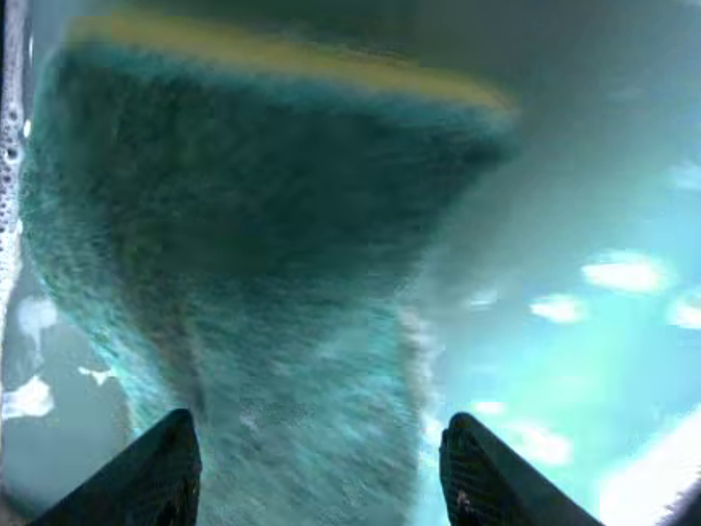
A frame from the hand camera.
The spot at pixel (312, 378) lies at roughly 5 inches from the camera.
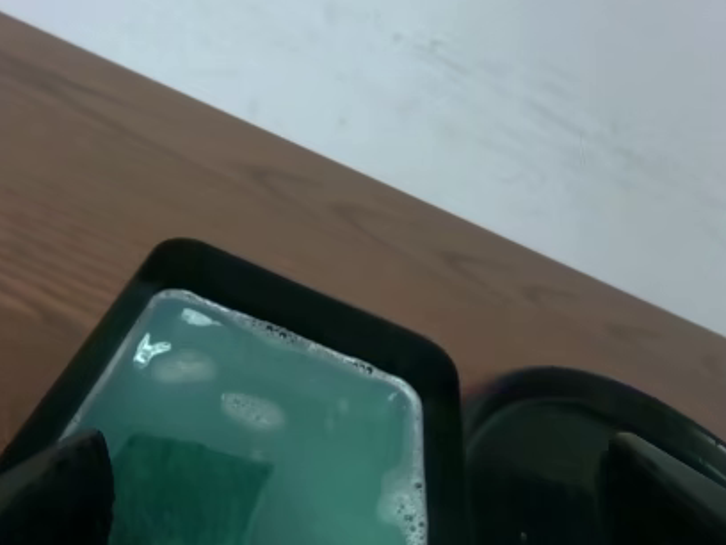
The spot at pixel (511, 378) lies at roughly 16 inches from the camera.
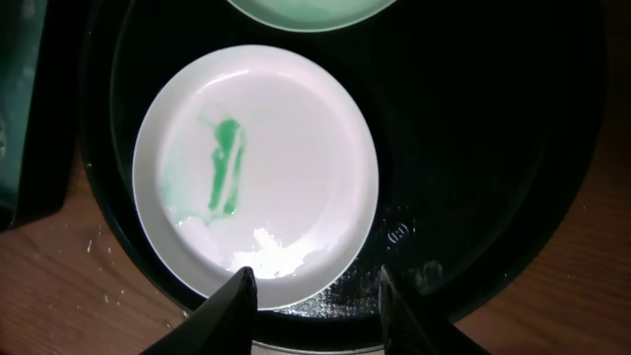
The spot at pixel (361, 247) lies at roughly 8 inches from the camera.
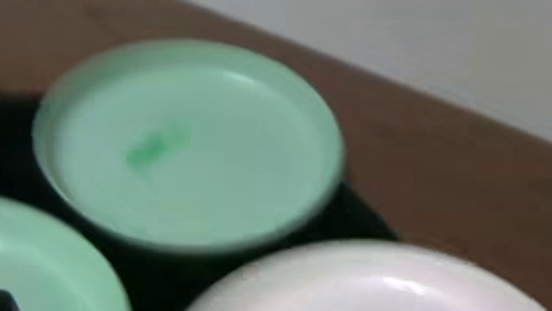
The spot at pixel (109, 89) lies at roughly 18 inches from the camera.
